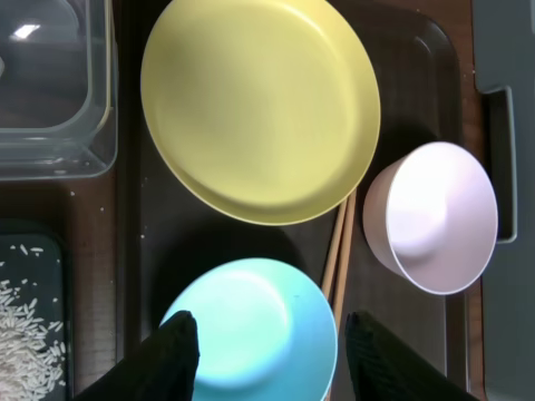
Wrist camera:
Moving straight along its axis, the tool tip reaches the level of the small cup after 8.7 inches.
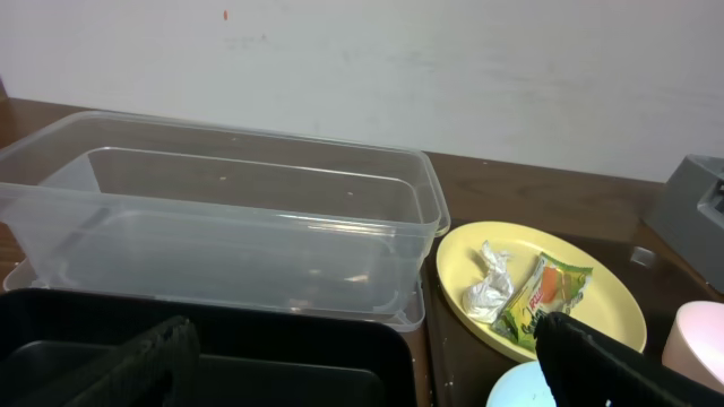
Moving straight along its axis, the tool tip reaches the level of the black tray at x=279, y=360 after 4.5 inches.
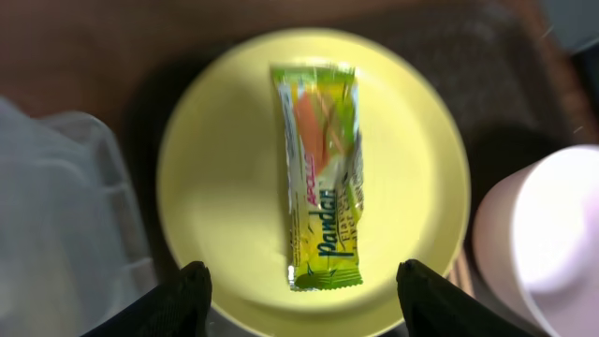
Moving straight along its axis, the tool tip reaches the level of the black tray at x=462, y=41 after 7.4 inches.
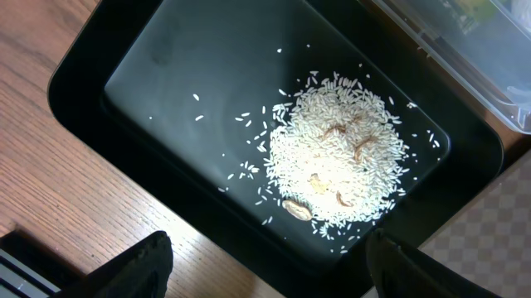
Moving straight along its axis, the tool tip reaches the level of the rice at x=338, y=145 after 4.8 inches.
